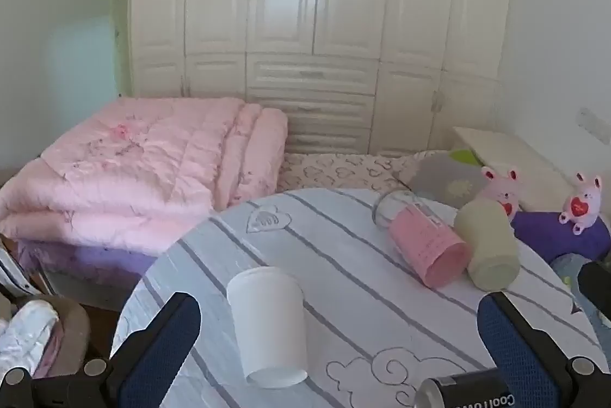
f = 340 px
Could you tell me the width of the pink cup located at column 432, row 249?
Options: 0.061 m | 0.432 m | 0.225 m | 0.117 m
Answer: 0.061 m
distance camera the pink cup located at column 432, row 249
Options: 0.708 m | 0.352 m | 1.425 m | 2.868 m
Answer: 0.352 m
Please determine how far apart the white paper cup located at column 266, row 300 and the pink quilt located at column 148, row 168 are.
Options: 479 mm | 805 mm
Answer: 805 mm
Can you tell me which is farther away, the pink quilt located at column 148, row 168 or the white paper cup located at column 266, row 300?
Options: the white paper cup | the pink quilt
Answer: the pink quilt
